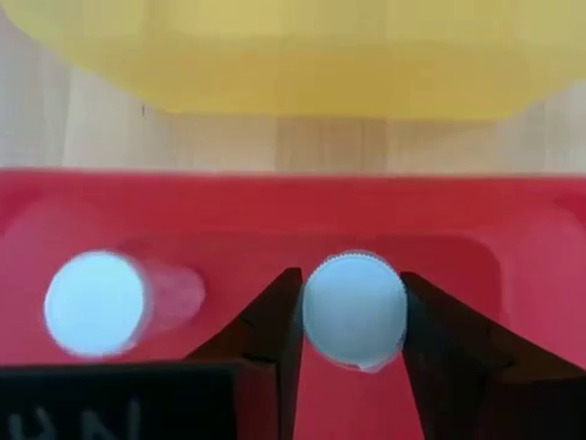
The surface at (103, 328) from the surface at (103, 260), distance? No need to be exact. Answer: The surface at (103, 260) lies at a distance from the surface at (103, 328) of about 0.02 m.
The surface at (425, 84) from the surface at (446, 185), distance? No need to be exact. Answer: The surface at (446, 185) lies at a distance from the surface at (425, 84) of about 0.05 m.
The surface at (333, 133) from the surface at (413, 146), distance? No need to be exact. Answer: The surface at (413, 146) lies at a distance from the surface at (333, 133) of about 0.04 m.
